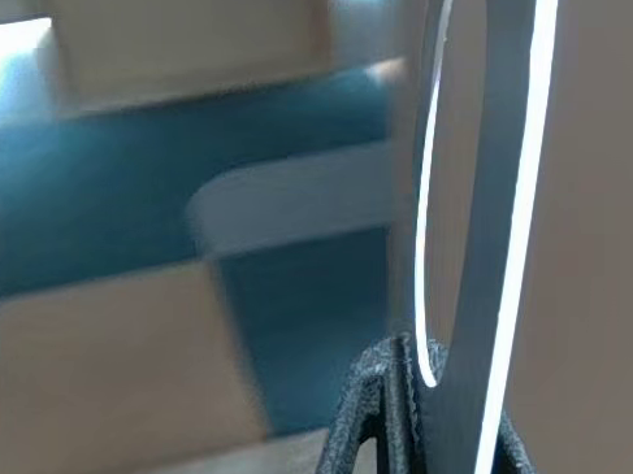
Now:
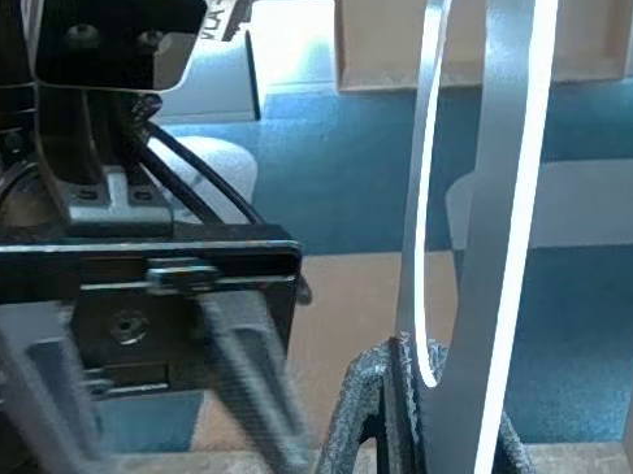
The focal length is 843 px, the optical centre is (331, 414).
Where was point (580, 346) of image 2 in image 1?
[340, 330]
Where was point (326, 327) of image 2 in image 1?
[91, 358]
